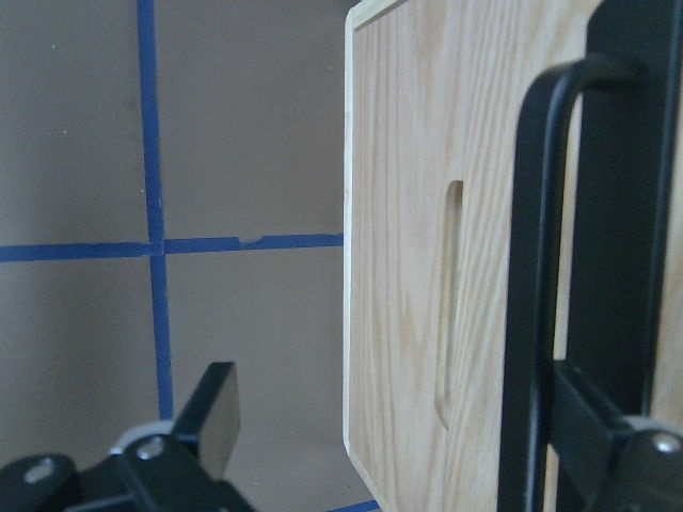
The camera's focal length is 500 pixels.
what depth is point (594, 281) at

~15.1 centimeters

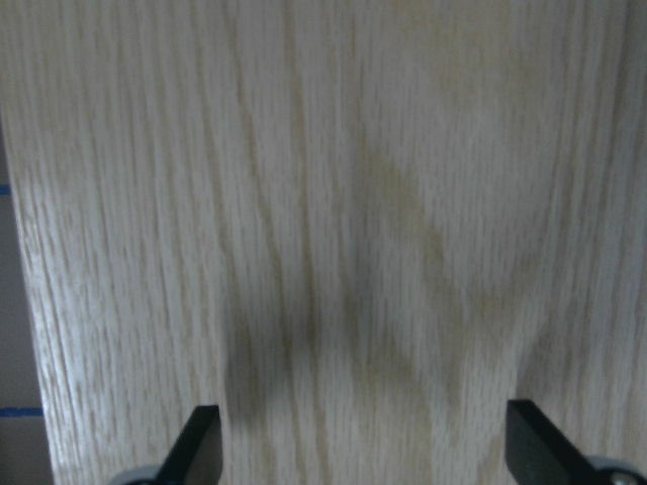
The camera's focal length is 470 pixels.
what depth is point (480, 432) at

~17.1 centimeters

